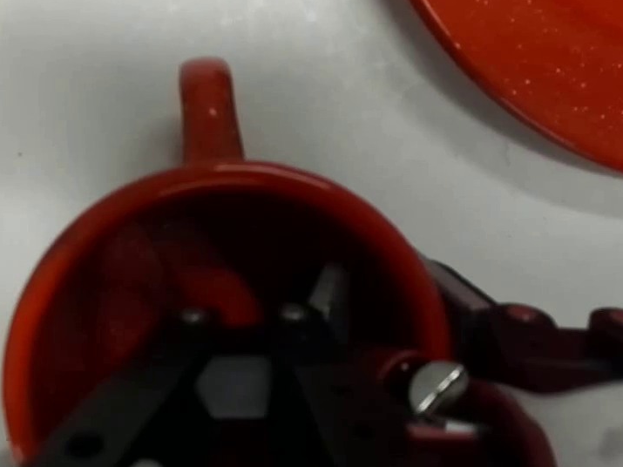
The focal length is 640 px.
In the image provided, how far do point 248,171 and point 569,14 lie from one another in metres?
0.12

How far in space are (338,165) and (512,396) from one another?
120 mm

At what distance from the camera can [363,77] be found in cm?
20.5

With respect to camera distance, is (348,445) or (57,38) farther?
(57,38)

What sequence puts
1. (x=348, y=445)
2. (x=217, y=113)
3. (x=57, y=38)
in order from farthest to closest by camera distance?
1. (x=57, y=38)
2. (x=217, y=113)
3. (x=348, y=445)

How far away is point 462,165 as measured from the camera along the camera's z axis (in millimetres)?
218

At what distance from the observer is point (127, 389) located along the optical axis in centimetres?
10.2

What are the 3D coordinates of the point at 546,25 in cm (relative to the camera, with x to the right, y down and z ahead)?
(6.8, -6.1, 19.3)

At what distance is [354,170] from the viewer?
21.1 cm

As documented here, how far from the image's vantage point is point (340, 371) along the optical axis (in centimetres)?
10.5

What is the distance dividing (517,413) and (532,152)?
0.458ft

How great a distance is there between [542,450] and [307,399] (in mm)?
33

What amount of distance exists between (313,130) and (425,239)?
0.176ft

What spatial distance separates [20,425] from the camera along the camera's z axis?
5.34 inches

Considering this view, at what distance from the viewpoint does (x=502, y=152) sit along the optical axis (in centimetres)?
21.9

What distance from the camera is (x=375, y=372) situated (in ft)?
0.35

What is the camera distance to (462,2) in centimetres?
18.2

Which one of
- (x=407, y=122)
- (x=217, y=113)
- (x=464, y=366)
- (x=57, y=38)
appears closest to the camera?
(x=464, y=366)

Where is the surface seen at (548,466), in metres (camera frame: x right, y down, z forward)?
(0.031, 0.031, 0.090)

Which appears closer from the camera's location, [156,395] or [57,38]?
[156,395]

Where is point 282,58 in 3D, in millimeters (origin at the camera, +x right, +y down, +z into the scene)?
(-9, -55, 200)

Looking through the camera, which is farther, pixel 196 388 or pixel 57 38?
pixel 57 38

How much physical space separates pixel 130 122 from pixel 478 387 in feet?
0.44
